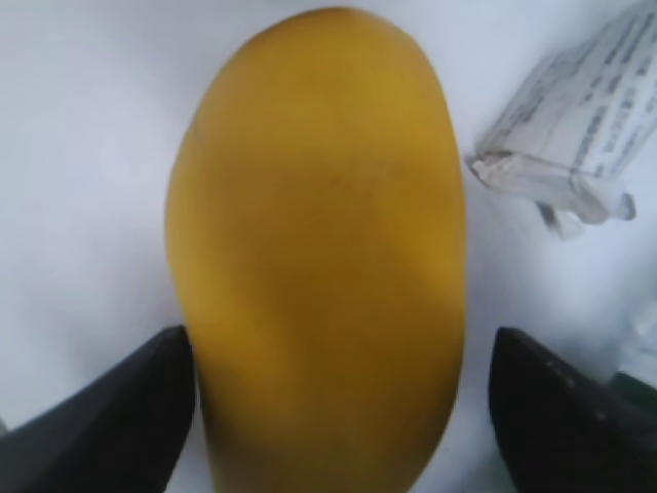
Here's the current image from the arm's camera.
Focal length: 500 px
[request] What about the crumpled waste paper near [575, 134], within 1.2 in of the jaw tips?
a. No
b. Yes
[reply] a
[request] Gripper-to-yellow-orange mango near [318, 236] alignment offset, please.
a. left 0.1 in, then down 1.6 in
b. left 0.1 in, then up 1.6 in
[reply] b
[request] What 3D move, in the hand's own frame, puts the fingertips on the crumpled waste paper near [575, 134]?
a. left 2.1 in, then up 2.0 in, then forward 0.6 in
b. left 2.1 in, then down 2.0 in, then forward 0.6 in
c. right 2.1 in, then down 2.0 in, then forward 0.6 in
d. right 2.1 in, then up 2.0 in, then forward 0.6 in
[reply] d
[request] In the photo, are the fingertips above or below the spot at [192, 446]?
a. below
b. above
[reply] b
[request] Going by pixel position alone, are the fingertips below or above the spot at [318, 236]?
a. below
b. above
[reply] a
